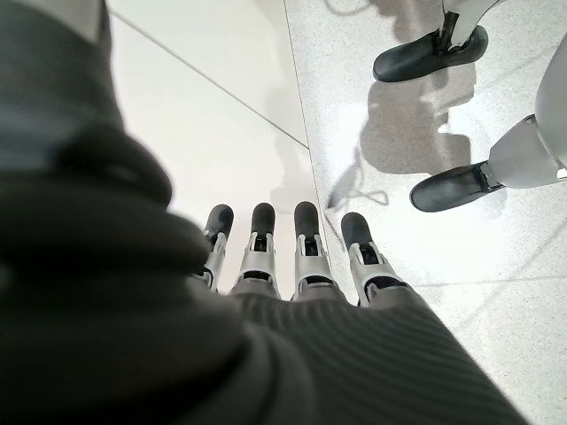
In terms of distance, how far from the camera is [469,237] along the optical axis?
0.45 metres

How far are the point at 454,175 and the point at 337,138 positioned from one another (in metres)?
0.21

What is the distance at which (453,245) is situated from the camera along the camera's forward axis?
45.8 cm

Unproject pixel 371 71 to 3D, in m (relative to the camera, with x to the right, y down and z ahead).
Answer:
(0.214, -0.277, 0.508)

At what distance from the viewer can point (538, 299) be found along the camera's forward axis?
412 mm

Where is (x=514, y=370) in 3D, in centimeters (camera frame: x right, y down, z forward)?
(42.1, 25.9, 42.5)

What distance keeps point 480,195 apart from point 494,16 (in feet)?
1.04

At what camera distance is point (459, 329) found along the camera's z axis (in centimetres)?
45.7

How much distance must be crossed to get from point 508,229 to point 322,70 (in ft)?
1.45

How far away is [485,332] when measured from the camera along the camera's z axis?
1.450 feet

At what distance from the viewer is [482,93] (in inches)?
17.26

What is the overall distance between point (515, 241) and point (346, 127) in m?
0.34

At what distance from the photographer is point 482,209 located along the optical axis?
441mm

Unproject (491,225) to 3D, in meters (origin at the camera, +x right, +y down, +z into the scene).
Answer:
(0.384, 0.018, 0.437)

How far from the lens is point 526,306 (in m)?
0.42

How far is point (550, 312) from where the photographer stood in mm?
405

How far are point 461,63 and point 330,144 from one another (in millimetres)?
252

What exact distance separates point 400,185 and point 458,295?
21.4 cm
